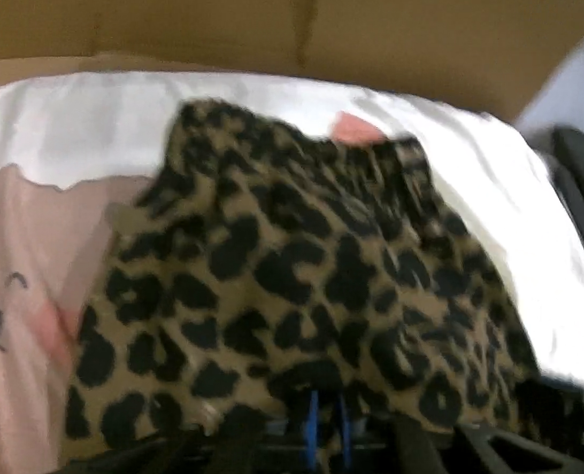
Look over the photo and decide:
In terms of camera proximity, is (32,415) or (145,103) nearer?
(32,415)

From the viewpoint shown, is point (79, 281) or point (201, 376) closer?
point (201, 376)

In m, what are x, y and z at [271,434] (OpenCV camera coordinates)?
(-0.006, 0.050, 0.090)

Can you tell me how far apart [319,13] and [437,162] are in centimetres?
16.0

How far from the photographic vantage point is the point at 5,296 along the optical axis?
0.494 ft

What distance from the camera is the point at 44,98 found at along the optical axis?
24.3 cm

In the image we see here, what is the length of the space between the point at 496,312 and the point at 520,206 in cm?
12.8

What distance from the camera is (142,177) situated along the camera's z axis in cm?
21.7

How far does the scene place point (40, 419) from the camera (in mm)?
127

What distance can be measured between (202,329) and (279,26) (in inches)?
11.36

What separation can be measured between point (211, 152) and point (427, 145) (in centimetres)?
18.5

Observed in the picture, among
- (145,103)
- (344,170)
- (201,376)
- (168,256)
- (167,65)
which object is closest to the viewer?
(201,376)

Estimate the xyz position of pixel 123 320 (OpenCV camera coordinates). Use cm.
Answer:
(-6.2, 2.8, 13.3)

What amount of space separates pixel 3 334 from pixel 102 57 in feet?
0.944

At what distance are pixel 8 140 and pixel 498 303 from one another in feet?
1.050

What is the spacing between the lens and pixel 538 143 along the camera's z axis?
386 millimetres

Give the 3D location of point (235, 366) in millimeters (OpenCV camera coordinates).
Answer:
(-19, 42, 124)

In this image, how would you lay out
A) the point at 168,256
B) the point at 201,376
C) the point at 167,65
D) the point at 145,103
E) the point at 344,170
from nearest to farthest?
the point at 201,376, the point at 168,256, the point at 344,170, the point at 145,103, the point at 167,65

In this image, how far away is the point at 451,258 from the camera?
19.3 centimetres

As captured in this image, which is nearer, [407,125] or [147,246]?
[147,246]

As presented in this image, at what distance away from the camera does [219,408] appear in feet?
0.378

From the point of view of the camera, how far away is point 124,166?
220mm

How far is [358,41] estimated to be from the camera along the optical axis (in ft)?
1.019
